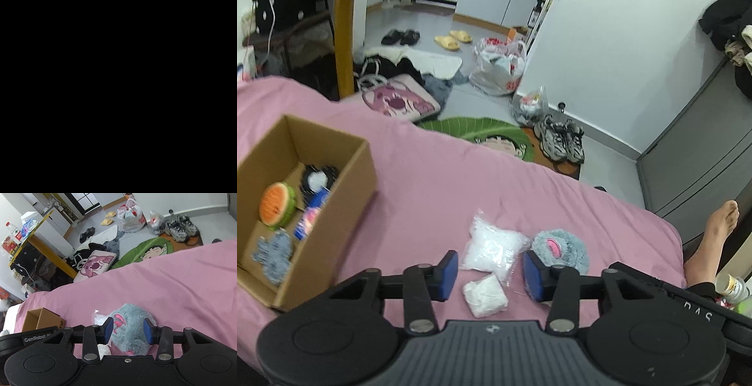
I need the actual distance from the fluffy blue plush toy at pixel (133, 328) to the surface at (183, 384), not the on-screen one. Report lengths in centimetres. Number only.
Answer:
15.4
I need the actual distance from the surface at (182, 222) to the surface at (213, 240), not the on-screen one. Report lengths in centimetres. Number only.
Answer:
28.2
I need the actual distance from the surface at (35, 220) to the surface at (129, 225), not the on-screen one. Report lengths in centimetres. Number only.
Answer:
86.2
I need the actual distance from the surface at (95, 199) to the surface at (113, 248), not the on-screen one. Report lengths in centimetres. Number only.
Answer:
200.0
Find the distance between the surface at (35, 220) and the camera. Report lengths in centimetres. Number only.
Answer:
57.4
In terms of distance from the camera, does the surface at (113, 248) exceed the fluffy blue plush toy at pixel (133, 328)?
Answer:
yep
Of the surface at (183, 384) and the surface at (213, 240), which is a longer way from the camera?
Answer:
surface at (213, 240)
